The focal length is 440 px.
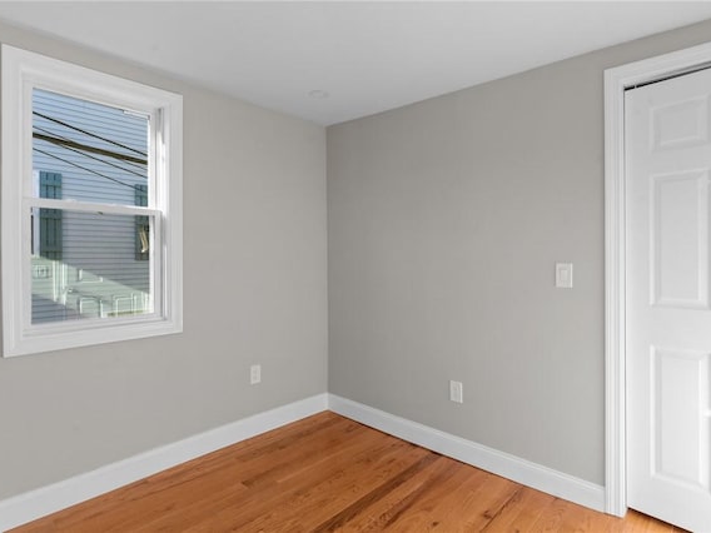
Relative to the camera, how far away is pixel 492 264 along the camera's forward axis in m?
2.61

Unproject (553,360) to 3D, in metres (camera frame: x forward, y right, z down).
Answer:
(2.37, 1.08, 0.52)

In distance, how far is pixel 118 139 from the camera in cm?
257

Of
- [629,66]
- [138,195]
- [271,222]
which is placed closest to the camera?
[629,66]

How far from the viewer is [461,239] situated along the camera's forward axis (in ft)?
9.06

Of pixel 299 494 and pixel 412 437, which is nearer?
pixel 299 494

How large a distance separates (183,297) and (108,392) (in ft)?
2.14

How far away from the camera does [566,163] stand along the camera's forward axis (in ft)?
7.58

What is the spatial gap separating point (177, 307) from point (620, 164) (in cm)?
257

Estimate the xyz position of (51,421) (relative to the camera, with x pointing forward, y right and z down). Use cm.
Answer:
(222, -152, 78)

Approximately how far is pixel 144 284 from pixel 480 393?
2.15 metres

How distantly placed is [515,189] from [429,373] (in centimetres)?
131

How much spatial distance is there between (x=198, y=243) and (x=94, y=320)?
0.72m

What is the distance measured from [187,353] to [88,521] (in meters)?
0.95

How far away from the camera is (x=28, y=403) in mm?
2153

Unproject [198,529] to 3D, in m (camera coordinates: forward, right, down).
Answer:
(2.09, -0.74, 1.25)

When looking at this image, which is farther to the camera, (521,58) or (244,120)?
(244,120)

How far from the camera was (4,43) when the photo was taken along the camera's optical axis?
205cm

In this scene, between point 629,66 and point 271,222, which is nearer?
point 629,66

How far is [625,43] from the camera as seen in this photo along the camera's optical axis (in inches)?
83.2

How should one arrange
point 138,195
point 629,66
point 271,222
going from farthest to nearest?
point 271,222
point 138,195
point 629,66

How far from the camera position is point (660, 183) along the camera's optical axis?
81.1 inches

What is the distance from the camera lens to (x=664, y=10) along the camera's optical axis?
6.02 feet
